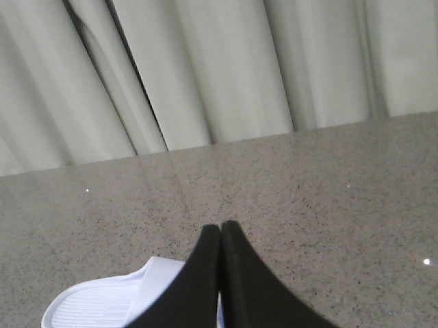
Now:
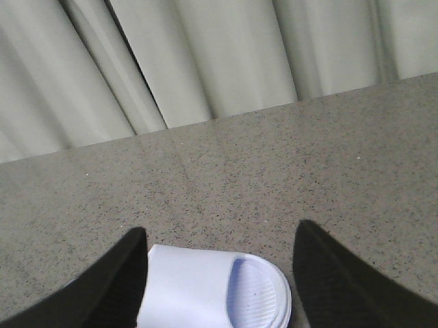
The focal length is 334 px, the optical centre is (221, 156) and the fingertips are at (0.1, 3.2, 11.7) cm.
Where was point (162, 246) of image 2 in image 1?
[159, 258]
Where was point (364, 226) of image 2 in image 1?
[351, 248]
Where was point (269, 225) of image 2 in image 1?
[262, 245]
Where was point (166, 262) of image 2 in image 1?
[163, 272]
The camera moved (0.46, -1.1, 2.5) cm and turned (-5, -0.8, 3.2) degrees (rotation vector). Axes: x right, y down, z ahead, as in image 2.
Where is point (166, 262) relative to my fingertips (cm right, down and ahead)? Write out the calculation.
Match in image 1: (163, 272)
Lens distortion: small
With the camera's turn undone = (163, 272) rotated by (5, 0.8, -3.2) degrees = (175, 243)
Shift in y = 243 − 262 = -19 px
Pixels from centre = 243 − 156 = 87 px
Depth = (focal length × move down − pixels from centre × move ahead) / shift = (334 × (-1.1) − 87 × 2.5) / (-19) = (-367.4 − 217.5) / (-19) = -584.9 / (-19) = 30.8 cm
Right of the camera ≈ -5.0 cm
Down from the camera ≈ 9.6 cm
Offset = (right, down, depth) − fingertips = (-5.0, 9.6, 30.8) − (0.1, 3.2, 11.7) = (-5.1, 6.4, 19.1) cm
Between the fingers? no
